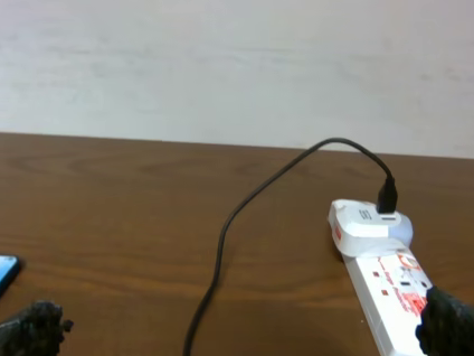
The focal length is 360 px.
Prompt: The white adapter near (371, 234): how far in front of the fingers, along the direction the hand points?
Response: 22.5 cm

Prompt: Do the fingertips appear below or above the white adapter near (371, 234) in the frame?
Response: below

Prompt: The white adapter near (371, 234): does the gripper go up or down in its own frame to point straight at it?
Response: down

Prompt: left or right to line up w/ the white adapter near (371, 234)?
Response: right

